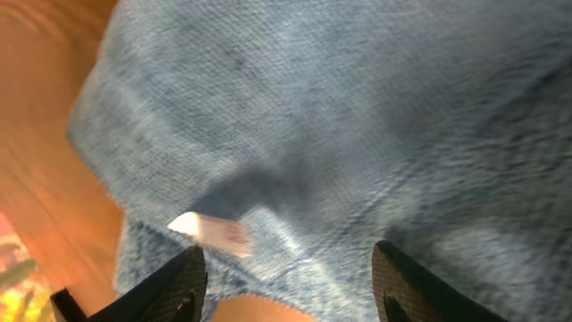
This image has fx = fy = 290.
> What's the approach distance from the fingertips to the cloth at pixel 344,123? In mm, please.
Approx. 20 mm.
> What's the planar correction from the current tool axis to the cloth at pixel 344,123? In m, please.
0.020 m to the right; 0.042 m up.
